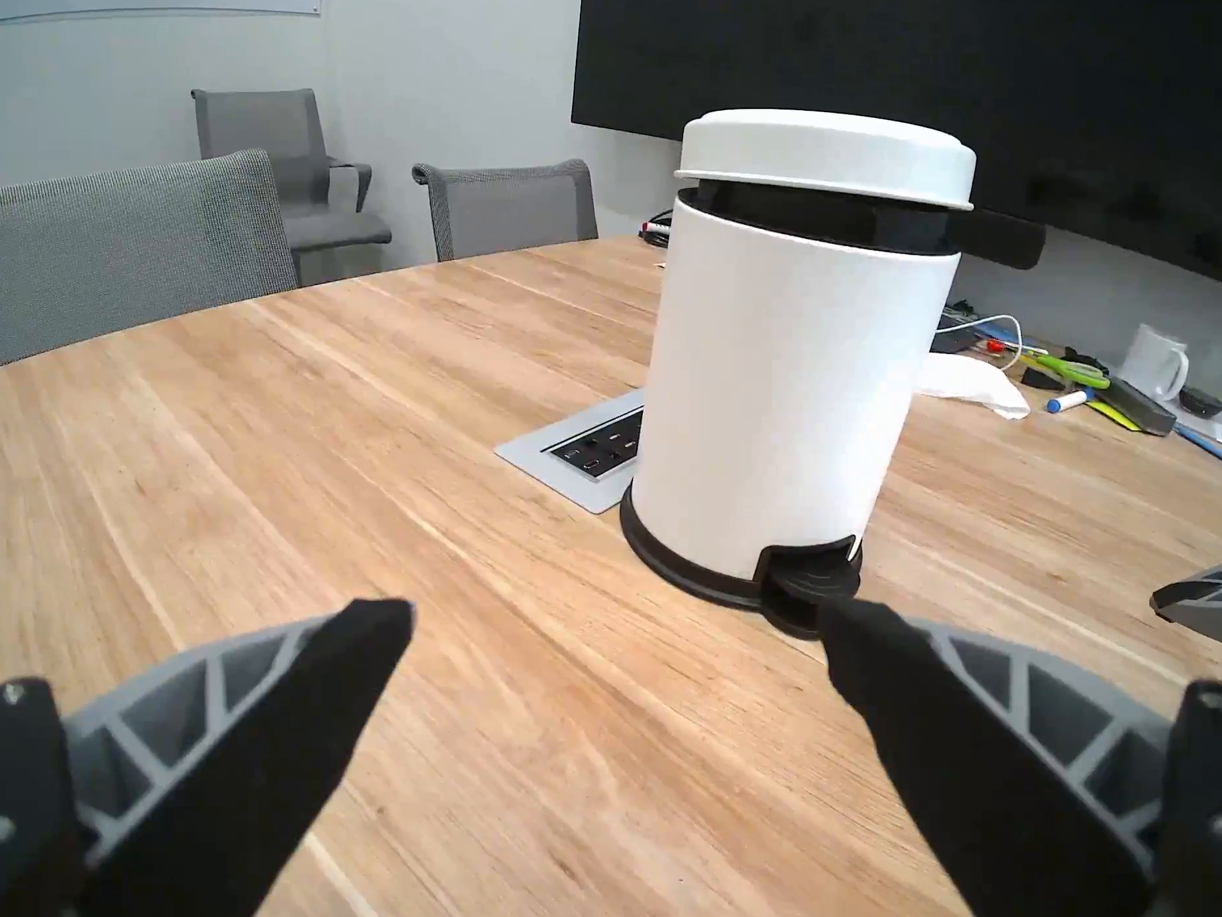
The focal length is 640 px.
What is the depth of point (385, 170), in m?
2.192
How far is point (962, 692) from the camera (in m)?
0.075
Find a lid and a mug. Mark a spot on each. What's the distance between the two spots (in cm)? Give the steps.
Lid: pixel (779, 147), depth ≈ 29.4 cm
Mug: pixel (1158, 364), depth ≈ 85.9 cm
Gap in the image plane ≈ 73.4 cm
Depth gap = 85.9 - 29.4 = 56.5 cm
Distance = √(gap in the image plane² + depth gap²) = √(73.4² + 56.5²) = 92.6 cm
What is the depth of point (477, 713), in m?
0.316
